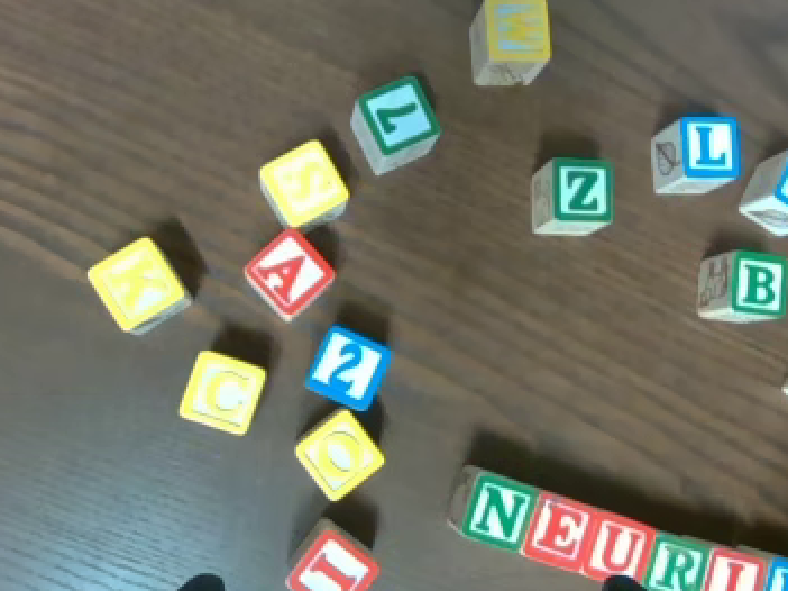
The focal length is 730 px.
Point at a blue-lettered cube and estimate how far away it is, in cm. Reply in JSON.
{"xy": [697, 156], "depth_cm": 35.0}
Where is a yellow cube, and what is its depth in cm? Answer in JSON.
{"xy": [337, 452], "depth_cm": 31.8}
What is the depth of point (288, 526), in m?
0.343
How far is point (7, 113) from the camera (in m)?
0.329
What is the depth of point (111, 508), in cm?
33.1
